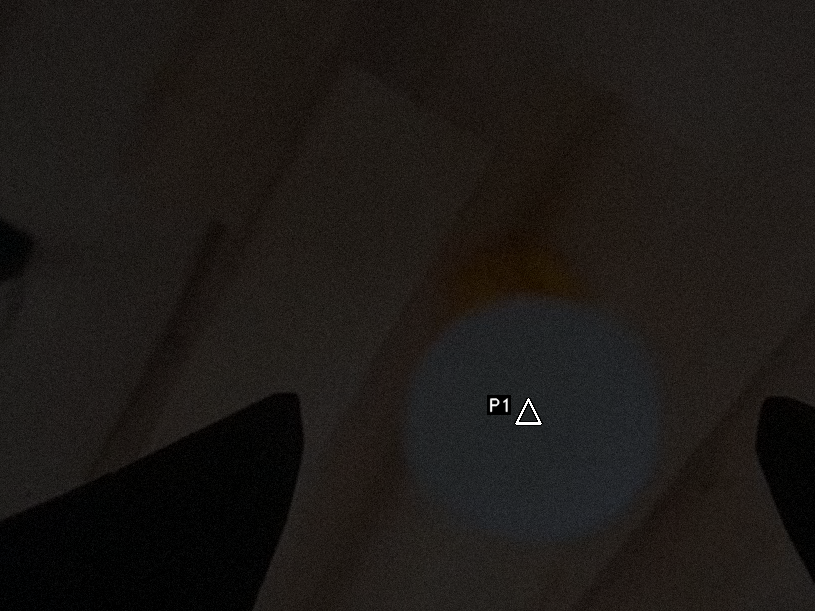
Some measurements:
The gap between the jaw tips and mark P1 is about 0.004 meters.
